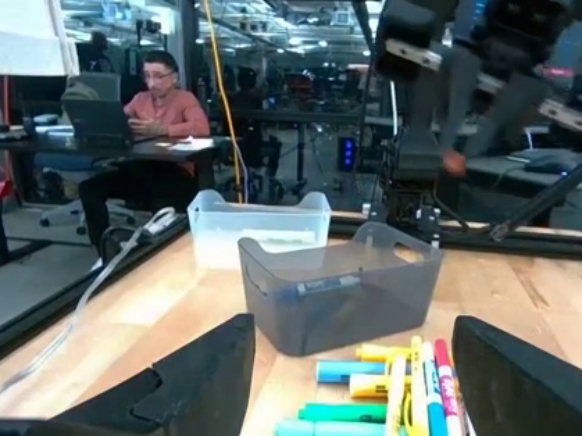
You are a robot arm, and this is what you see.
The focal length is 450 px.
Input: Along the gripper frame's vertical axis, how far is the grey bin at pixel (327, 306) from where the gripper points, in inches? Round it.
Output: down 5 in
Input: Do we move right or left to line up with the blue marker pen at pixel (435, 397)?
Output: right
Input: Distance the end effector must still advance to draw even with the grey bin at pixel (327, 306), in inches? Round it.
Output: 11 in
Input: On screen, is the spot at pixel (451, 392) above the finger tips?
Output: no
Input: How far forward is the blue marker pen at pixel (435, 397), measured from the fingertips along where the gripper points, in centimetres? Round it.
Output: 18 cm
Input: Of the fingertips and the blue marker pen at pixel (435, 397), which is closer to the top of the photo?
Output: the fingertips
